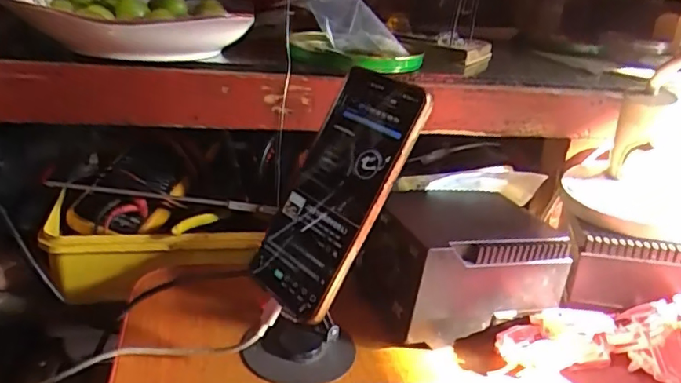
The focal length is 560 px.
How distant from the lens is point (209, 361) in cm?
38.8

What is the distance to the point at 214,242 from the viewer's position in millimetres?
543

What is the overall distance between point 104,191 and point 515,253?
389mm

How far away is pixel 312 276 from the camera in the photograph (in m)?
0.364

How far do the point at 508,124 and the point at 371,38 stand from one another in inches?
6.08

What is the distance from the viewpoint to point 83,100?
441 millimetres

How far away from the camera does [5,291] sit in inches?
21.50

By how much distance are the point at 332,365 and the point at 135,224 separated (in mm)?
277

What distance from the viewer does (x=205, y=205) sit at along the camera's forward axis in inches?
22.53

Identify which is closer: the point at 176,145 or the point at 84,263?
the point at 84,263

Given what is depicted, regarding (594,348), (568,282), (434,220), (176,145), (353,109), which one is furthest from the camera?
(176,145)

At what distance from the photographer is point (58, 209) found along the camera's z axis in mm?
570

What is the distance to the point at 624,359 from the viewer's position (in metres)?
0.429

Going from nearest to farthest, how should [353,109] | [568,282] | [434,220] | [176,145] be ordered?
1. [353,109]
2. [568,282]
3. [434,220]
4. [176,145]

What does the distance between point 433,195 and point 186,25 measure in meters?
0.257

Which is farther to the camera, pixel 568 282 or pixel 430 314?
pixel 568 282

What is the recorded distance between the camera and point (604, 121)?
56.7 cm

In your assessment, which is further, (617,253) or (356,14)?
(356,14)

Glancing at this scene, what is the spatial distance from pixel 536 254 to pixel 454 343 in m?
0.094

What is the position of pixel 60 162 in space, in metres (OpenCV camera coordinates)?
(-0.345, -0.035, 0.694)

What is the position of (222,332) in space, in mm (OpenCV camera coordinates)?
(-89, 106, 422)

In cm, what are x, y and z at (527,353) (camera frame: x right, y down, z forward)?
(13.9, 12.0, 41.8)

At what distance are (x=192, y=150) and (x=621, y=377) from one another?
460 millimetres
